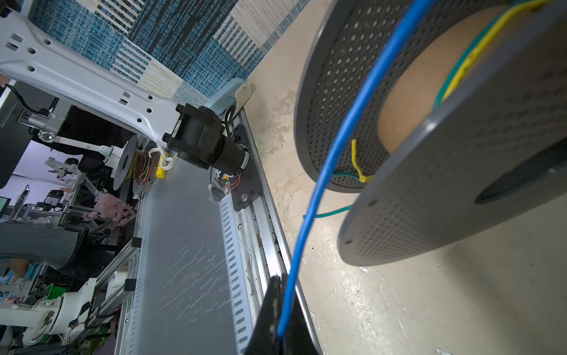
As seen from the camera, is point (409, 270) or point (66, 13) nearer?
point (409, 270)

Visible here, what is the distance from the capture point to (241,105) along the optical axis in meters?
0.508

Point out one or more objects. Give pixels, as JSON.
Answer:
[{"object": "yellow cable", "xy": [355, 160]}, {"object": "blue cable", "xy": [337, 147]}]

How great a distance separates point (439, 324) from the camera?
6.56 inches

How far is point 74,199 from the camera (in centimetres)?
267.7

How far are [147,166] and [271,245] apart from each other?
63.3cm

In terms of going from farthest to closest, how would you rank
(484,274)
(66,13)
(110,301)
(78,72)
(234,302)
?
(110,301)
(66,13)
(234,302)
(78,72)
(484,274)

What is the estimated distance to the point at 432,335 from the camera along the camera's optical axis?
0.168 m

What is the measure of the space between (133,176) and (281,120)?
2.115ft

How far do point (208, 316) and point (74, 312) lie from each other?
65.6 centimetres

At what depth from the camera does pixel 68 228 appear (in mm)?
2197

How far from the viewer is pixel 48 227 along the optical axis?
201.1cm

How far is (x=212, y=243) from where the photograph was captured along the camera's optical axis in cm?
39.9

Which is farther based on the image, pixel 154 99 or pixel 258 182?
pixel 258 182

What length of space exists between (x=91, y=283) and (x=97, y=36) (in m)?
0.746

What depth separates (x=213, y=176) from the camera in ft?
1.579

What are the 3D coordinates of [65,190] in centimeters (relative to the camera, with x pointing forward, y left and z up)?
(283.7, 306.6, -21.1)

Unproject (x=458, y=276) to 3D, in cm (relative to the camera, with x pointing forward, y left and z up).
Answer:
(16.9, -15.1, -8.1)
